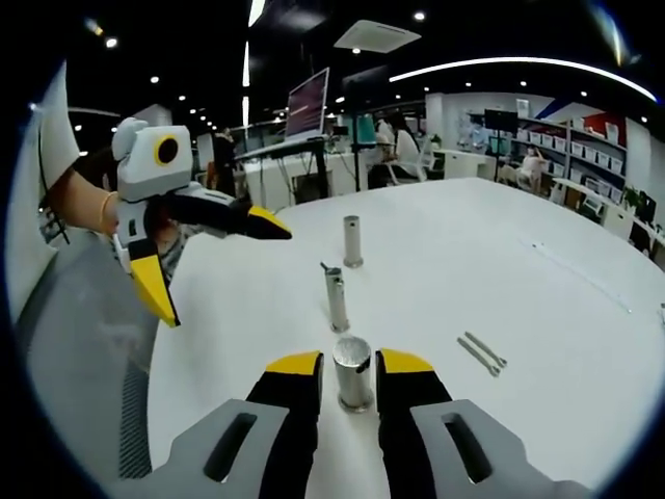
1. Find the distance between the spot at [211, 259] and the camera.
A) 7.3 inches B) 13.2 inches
B)
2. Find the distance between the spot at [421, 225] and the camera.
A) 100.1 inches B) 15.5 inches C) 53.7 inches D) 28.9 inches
B)
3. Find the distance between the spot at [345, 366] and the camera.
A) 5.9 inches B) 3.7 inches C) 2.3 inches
B)
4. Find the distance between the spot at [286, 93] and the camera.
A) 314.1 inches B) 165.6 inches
B)
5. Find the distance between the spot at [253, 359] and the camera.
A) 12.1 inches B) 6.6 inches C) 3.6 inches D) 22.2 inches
B)
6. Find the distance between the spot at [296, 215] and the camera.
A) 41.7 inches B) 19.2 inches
B)
